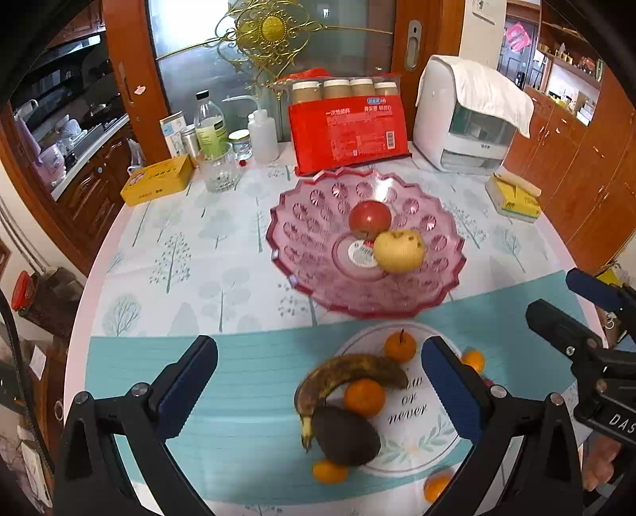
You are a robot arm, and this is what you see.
Estimate the camera's range to the spot at pixel <367, 357>. Roughly is fine.
Answer: 0.26 m
Estimate the camera's range to the spot at pixel <505, 244>. Roughly is fine.
Answer: 0.39 m
Estimate the camera's range to the spot at pixel <381, 204>. Roughly is fine.
Answer: 0.35 m
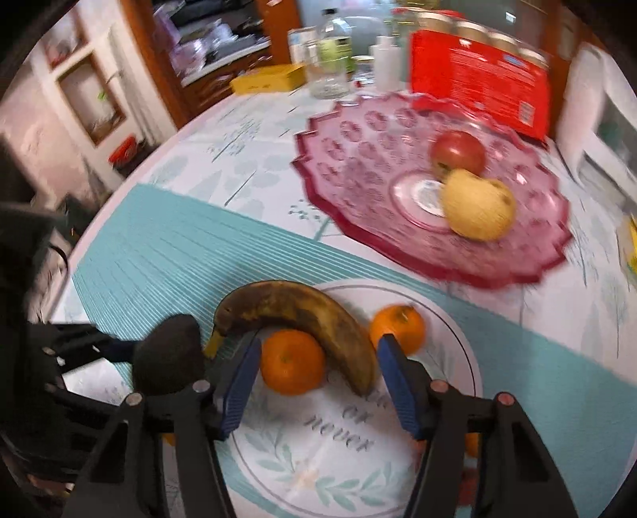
Estimate the camera's range to the spot at pixel <156, 99>. Roughly is fine.
Answer: 0.83 m
Estimate the camera's range to the spot at pixel <463, 238>. Roughly is fine.
Answer: 0.20 m
Estimate the camera's range to the spot at pixel <398, 162>. Roughly is fine.
Answer: 0.26 m
